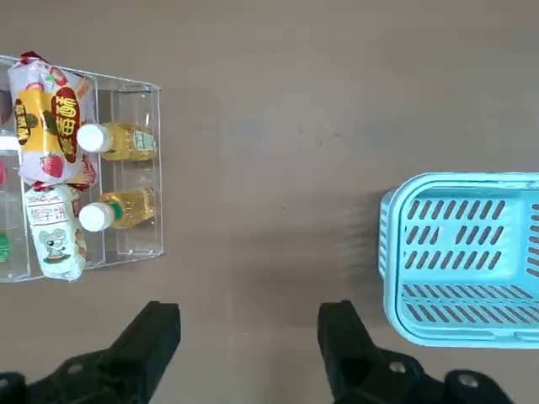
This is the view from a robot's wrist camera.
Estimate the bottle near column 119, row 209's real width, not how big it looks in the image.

approx. 2.4 inches

